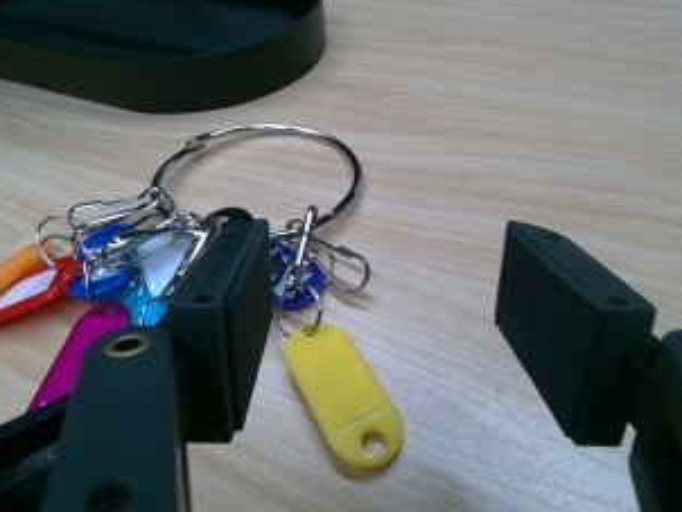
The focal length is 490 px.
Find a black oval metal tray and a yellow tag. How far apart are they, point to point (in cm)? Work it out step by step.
Black oval metal tray: pixel (147, 41), depth: about 32.2 cm
Yellow tag: pixel (357, 416), depth: about 13.3 cm
Difference in the image plane: about 22.3 cm
Depth difference = 32.2 - 13.3 = 18.9 cm
Straight-line distance = sqrt(difference in the image plane^2 + depth difference^2) = sqrt(22.3^2 + 18.9^2) = 29.2 cm
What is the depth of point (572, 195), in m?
0.200
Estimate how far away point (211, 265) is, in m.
0.083
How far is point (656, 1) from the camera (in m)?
0.333
